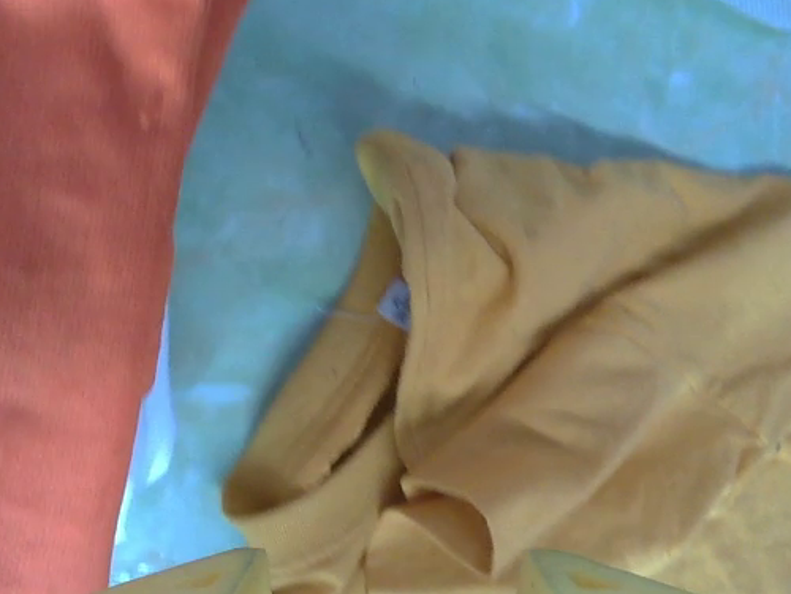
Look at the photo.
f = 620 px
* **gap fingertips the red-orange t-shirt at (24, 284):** 0.082 meters
